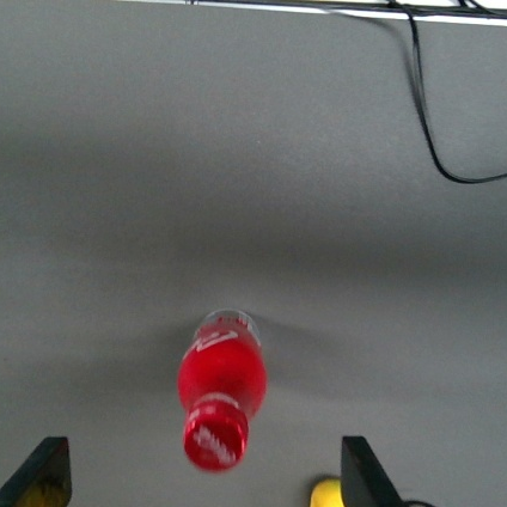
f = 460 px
### Which is nearer to the camera, would you say: the bottle at 221,373 or the red cap at 217,425?
the red cap

### How wide is the red cap at 217,425, for grasping purposes? In millimeters, please.
around 27 mm

